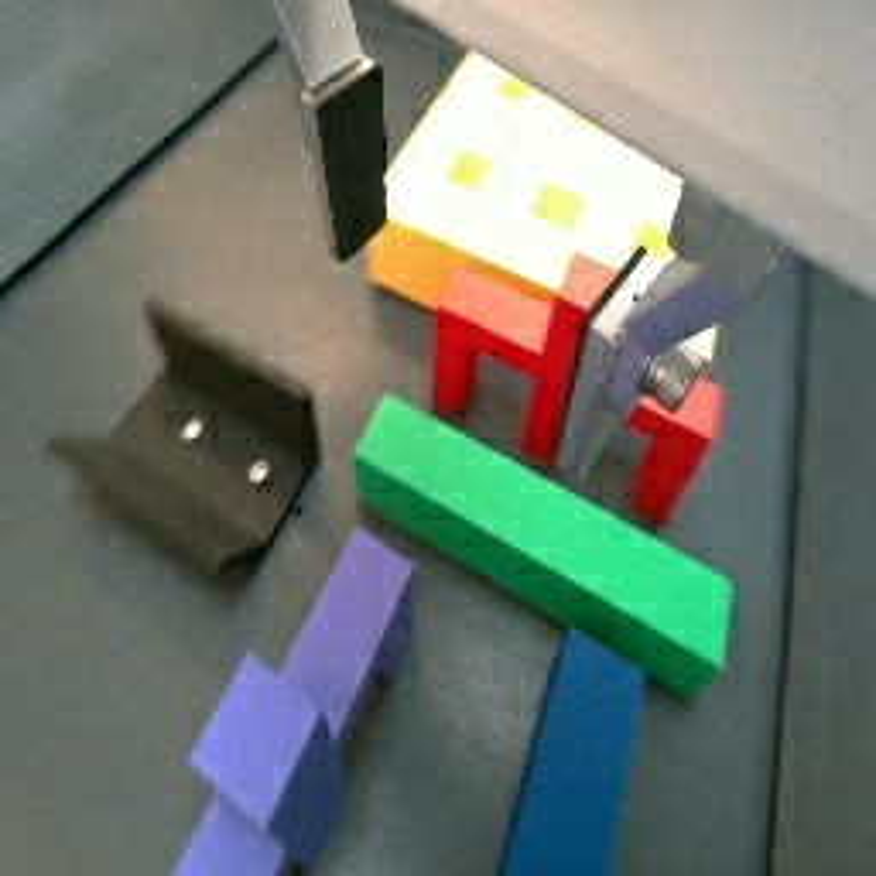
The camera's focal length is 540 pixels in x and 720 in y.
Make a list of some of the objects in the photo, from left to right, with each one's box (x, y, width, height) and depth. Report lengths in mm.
- black metal bracket: [48, 301, 270, 274]; 324 mm
- purple block: [192, 654, 154, 215]; 165 mm
- purple block: [281, 527, 133, 222]; 218 mm
- green rectangular block: [352, 397, 380, 298]; 258 mm
- red block: [431, 257, 291, 267]; 300 mm
- blue rectangular block: [500, 630, 143, 246]; 219 mm

